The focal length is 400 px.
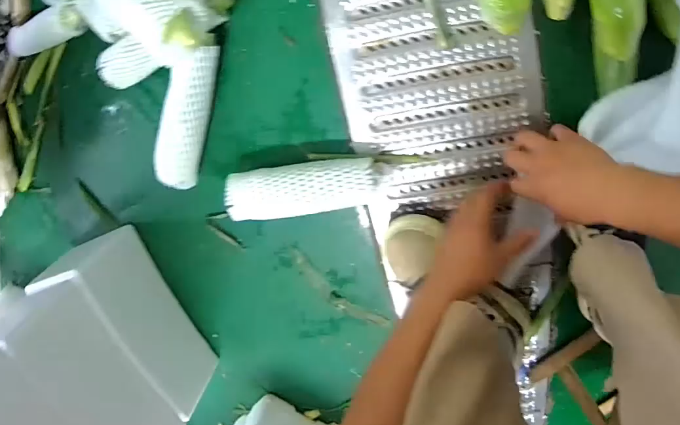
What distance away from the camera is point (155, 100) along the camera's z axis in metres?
0.573

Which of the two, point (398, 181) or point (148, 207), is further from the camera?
point (148, 207)

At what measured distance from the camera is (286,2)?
0.469 m

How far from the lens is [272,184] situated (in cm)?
51.7

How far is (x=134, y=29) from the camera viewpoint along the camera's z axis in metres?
0.430

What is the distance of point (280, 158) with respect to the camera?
1.838ft

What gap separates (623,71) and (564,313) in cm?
39.3

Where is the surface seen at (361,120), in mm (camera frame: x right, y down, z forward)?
(26, -118, 509)

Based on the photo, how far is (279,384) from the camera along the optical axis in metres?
0.805

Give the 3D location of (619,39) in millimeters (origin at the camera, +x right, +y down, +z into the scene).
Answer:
(276, -175, 305)

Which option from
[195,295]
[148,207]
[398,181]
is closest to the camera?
[398,181]

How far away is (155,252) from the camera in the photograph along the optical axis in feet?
2.334

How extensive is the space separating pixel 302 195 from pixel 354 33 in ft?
0.691

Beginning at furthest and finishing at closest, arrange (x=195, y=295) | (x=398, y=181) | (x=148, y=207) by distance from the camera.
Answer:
(x=195, y=295)
(x=148, y=207)
(x=398, y=181)

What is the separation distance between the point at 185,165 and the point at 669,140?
62.2 cm

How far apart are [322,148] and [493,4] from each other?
0.285 m

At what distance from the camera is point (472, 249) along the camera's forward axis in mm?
410

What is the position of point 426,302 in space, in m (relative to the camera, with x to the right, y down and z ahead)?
(0.085, 0.092, 0.393)

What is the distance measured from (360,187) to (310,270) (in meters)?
0.203

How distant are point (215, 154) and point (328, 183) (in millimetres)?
212

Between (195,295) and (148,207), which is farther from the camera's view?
(195,295)

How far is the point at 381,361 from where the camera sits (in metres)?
0.383
